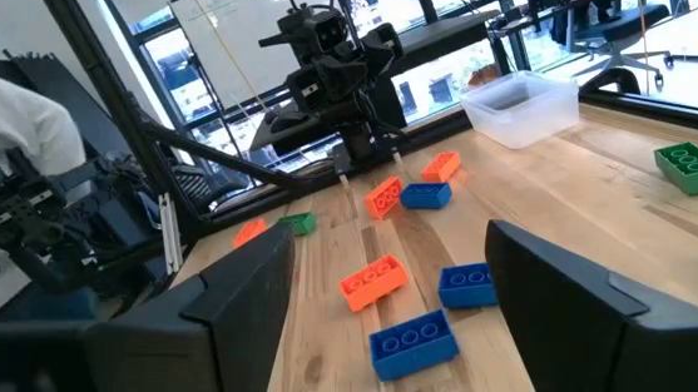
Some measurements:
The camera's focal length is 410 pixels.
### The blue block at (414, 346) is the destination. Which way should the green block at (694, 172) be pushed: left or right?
left

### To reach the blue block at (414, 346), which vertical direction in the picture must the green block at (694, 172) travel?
down

